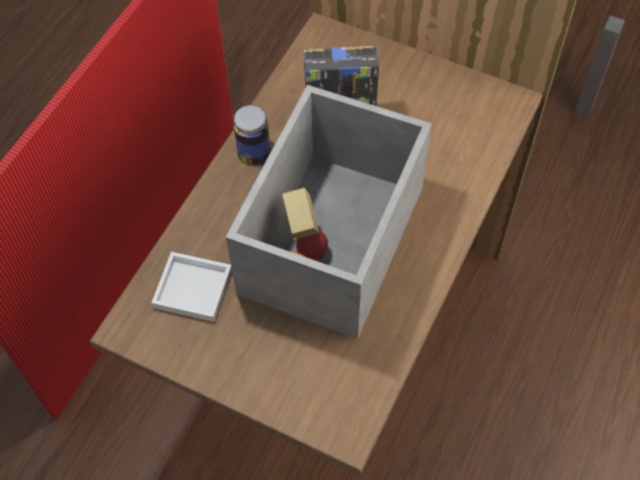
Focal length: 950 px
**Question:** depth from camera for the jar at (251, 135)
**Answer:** approximately 197 cm

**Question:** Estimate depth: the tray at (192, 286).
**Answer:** approximately 190 cm

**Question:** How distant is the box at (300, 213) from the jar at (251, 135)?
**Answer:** approximately 24 cm

